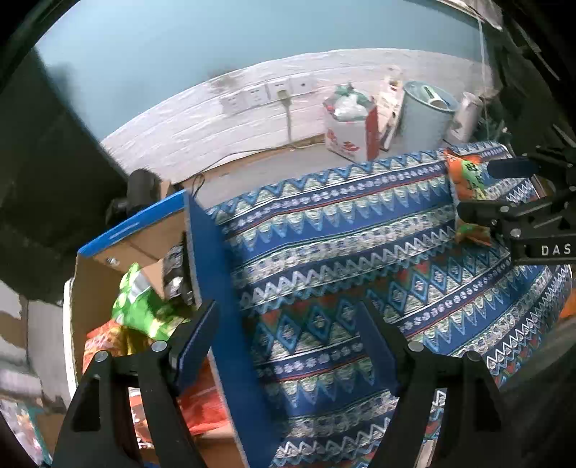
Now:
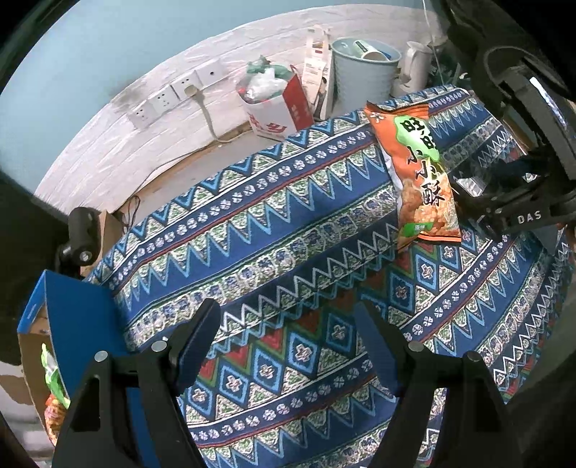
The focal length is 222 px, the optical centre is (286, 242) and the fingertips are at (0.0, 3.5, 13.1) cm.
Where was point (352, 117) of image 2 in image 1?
[432, 154]
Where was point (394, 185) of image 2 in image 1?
[454, 203]
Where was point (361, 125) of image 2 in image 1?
[438, 160]
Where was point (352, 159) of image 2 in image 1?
[431, 182]
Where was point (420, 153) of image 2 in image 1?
[474, 185]
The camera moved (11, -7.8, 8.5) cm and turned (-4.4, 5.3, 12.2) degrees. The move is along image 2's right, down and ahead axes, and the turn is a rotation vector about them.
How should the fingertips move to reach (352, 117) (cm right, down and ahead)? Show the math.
Match in image 1: (432, 154)
Lens distortion: too large to triangulate
Estimated depth: about 23.2 cm
Right of the camera: about 8.1 cm
Down from the camera: about -15.3 cm
Offset = (right, down, depth) - fingertips = (8.1, -15.3, 23.2) - (0.0, 3.5, 13.1) = (8.1, -18.8, 10.1) cm
If I closed now, would that point be between the fingertips? no
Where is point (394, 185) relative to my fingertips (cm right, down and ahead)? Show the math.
Match in image 1: (454, 203)
Lens distortion: too large to triangulate
Estimated depth: about 21.0 cm
Right of the camera: about 11.4 cm
Down from the camera: about -6.1 cm
Offset = (right, down, depth) - fingertips = (11.4, -6.1, 21.0) - (0.0, 3.5, 13.1) = (11.4, -9.6, 7.9) cm
If I closed now, would that point be between the fingertips? no
